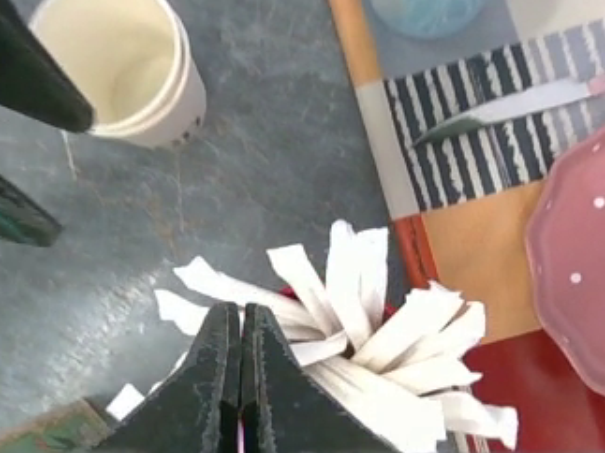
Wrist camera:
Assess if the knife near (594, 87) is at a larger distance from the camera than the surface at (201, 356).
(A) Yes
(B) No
A

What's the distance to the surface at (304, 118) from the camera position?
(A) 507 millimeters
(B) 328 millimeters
A

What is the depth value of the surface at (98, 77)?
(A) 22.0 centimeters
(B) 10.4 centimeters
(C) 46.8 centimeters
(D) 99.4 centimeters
C

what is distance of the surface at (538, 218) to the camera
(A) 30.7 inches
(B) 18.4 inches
B

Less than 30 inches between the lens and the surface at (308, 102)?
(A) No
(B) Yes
B

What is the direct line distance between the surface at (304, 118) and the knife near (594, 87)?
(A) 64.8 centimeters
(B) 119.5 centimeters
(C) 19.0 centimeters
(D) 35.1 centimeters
C

